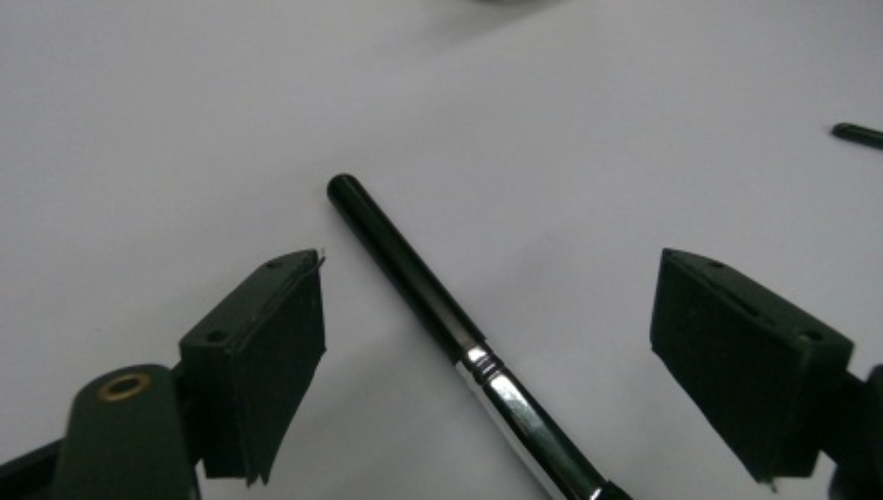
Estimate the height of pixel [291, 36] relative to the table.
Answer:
It's 0.0 cm up.
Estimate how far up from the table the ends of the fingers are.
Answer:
The tips are 2.8 cm up.
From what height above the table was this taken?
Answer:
It's 13.0 cm up.
